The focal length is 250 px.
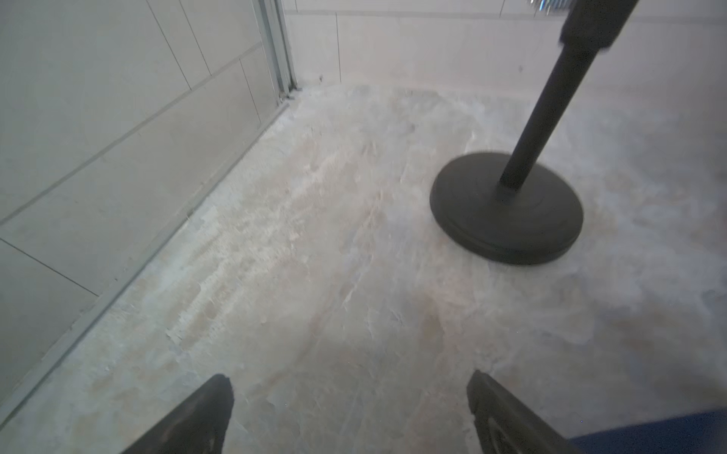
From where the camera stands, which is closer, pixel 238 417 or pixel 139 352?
pixel 238 417

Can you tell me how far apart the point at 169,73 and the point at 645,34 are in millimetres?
508

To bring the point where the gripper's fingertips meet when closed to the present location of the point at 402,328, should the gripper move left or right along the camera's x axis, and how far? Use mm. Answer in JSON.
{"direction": "right", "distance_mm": 31}

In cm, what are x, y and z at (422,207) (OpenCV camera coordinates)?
(6.0, -2.4, 21.7)

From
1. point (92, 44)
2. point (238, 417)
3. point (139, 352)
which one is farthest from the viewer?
point (92, 44)

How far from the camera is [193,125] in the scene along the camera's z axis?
27.7 centimetres

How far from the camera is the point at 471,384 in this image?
0.304ft

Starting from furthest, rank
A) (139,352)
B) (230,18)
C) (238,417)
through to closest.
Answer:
(230,18)
(139,352)
(238,417)

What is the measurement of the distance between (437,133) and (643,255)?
19.0 centimetres

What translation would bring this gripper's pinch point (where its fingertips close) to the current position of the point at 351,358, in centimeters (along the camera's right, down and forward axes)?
(-0.1, 1.6, 5.5)

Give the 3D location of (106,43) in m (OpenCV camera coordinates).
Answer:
(-0.193, -0.144, 0.199)

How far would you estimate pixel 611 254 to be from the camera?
0.586 ft

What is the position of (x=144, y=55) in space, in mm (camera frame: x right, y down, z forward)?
(-183, -151, 223)

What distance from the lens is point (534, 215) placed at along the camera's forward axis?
0.617 ft

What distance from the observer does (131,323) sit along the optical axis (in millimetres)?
172

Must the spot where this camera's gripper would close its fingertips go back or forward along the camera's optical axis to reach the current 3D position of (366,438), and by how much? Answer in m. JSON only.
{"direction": "forward", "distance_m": 0.033}

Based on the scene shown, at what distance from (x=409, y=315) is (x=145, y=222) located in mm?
267

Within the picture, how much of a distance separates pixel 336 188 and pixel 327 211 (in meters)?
0.03

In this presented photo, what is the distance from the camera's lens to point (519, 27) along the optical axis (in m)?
0.31

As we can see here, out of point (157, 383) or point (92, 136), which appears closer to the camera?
point (157, 383)

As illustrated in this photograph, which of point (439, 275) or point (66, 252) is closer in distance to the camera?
point (439, 275)

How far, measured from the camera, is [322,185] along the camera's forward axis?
0.795 ft

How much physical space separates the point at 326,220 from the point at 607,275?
20.2cm

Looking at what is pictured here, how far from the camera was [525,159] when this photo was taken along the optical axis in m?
0.18

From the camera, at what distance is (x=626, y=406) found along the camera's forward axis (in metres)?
0.13

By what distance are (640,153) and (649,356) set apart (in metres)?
0.20

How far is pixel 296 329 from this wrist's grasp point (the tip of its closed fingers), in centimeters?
7.7
